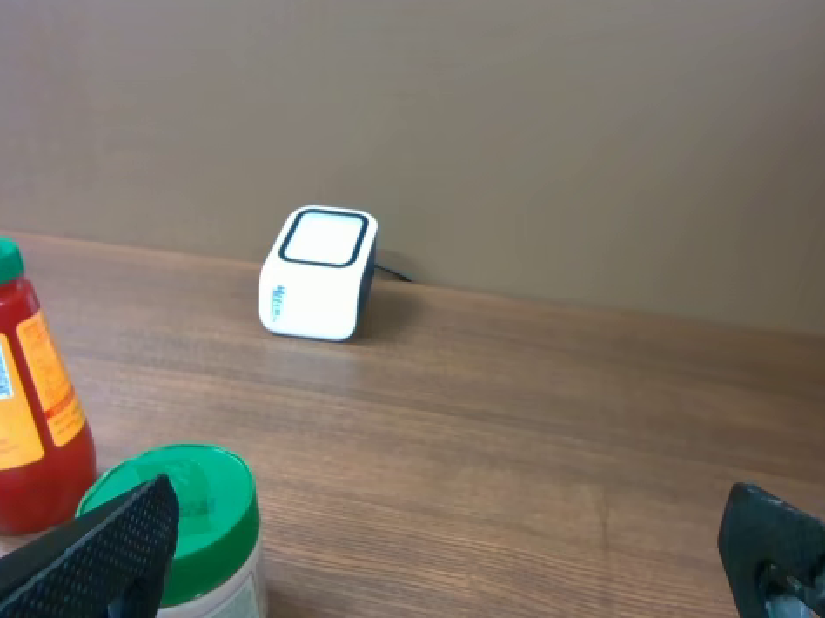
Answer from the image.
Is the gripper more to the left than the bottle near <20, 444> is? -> no
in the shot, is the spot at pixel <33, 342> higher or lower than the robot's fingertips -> higher
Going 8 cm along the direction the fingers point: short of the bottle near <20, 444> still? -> yes
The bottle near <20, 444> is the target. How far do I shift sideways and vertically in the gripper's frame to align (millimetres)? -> 210 mm to the left; 105 mm down
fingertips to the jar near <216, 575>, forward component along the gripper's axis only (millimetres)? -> about 71 mm
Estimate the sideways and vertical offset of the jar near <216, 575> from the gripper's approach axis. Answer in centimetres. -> 8.5 cm to the left; 10.3 cm down
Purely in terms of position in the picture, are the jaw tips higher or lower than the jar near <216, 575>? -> higher
